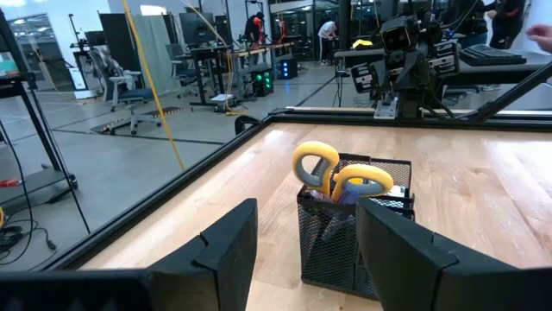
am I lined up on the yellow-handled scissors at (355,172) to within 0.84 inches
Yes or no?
no
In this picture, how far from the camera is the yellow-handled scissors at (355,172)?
7.7 inches
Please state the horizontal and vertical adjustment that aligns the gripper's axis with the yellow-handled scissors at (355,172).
right 1.7 inches; down 0.8 inches
